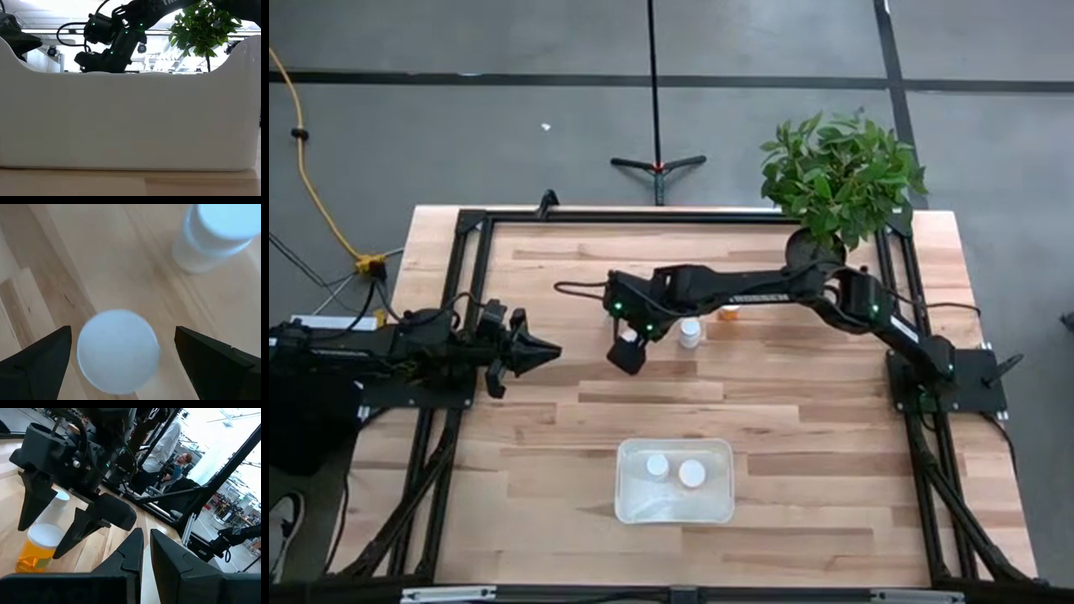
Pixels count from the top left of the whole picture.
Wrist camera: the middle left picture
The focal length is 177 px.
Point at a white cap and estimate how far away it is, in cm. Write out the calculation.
Position in the image: (118, 352)
Opposite edges: (88, 321), (147, 380)
Apparent size = sqrt((147 - 88)**2 + (380 - 321)**2) = 83 px
True size ~ 4.0 cm
Distance = focal length * true size / apparent size = 177 * 4.0 / 83 = 8.5 cm
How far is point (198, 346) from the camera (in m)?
0.082
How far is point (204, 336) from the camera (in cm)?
8.8
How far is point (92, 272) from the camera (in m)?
0.168
